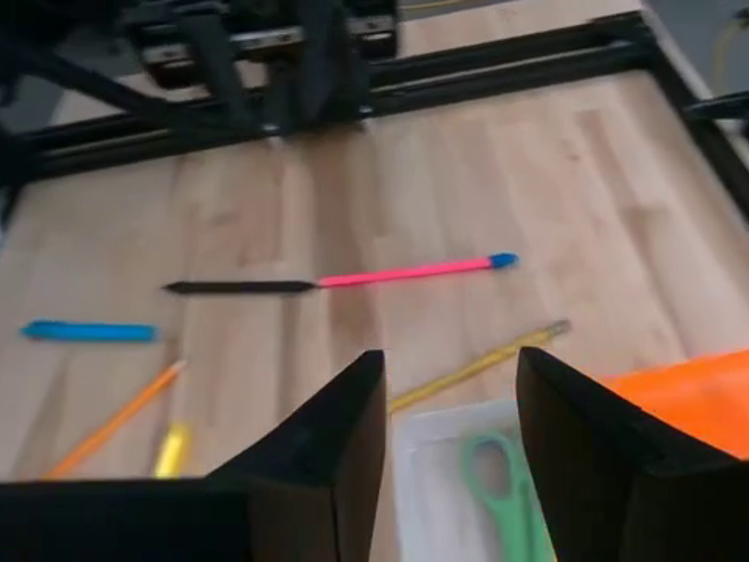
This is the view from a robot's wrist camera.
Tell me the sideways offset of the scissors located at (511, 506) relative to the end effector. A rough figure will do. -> Something like 6 centimetres right.
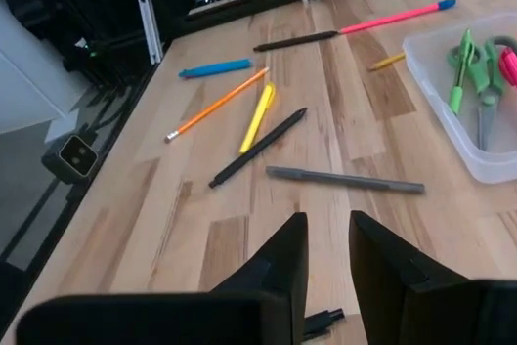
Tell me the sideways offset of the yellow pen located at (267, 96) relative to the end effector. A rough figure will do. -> Something like 5 centimetres left.
